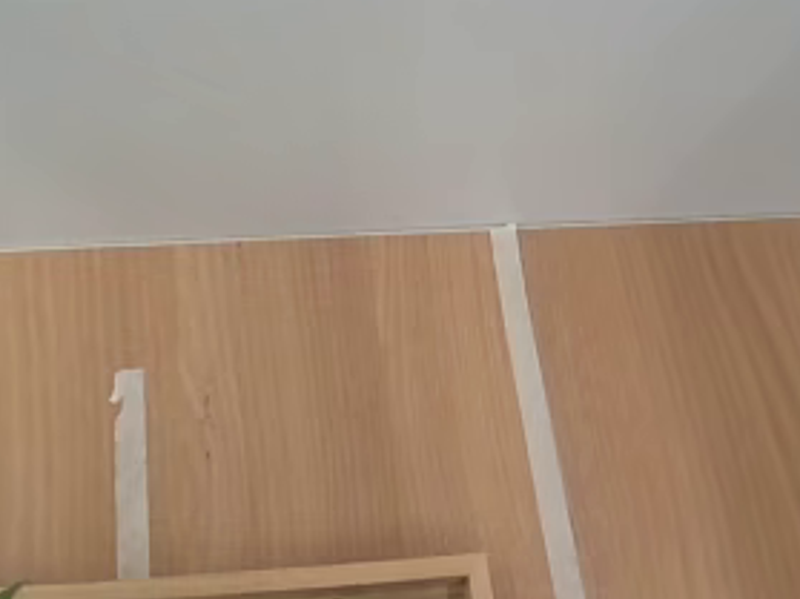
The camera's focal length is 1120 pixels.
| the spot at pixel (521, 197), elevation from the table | 2 centimetres |
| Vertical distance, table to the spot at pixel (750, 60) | 11 centimetres |
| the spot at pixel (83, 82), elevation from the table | 11 centimetres |
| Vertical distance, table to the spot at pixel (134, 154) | 6 centimetres |
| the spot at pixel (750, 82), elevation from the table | 10 centimetres |
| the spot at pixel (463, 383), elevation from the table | 0 centimetres |
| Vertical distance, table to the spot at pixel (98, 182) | 5 centimetres |
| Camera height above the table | 42 centimetres |
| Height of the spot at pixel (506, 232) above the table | 0 centimetres |
